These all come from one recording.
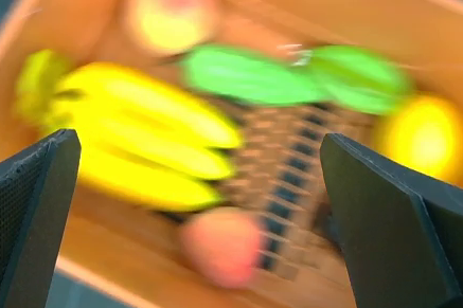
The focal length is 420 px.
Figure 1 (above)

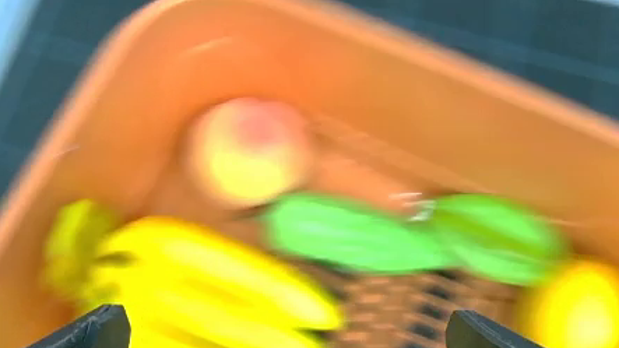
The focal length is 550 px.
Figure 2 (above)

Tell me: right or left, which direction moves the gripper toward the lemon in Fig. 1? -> right
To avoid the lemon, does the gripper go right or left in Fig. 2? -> left
